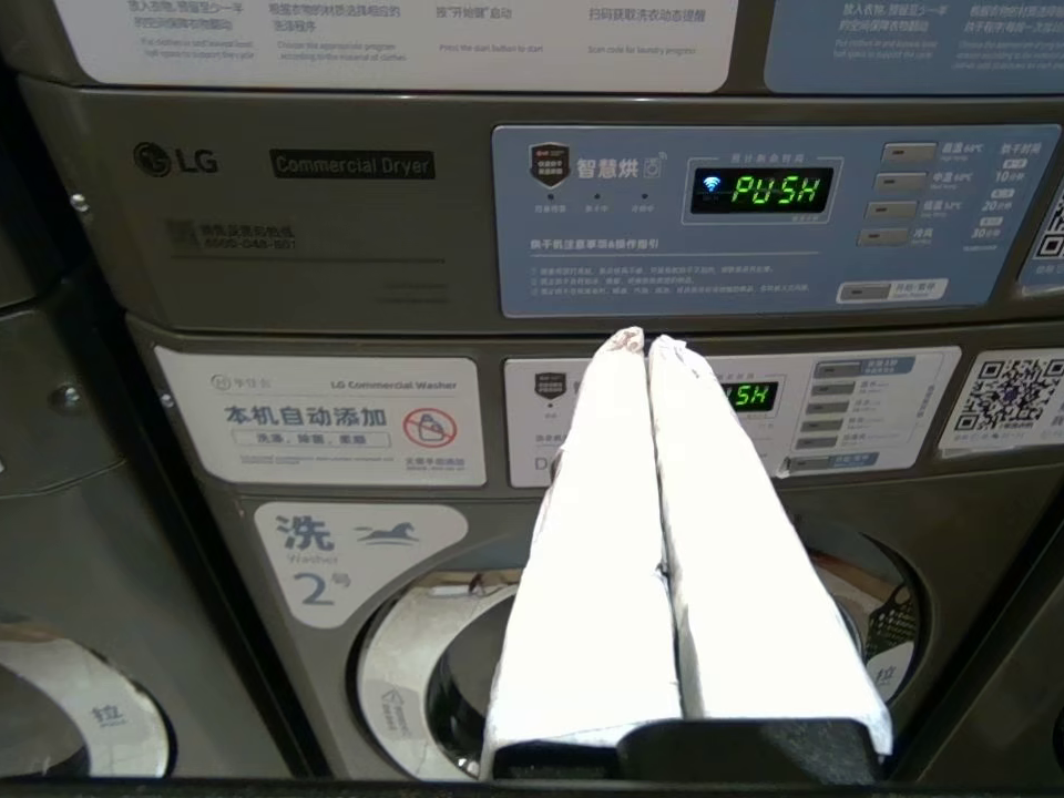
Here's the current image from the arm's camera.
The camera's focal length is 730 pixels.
Out of the dryer control display @ <660, 220> and the white label @ <295, 419>, which has the greater longest dimension?
[1] the dryer control display
[2] the white label
[1] the dryer control display
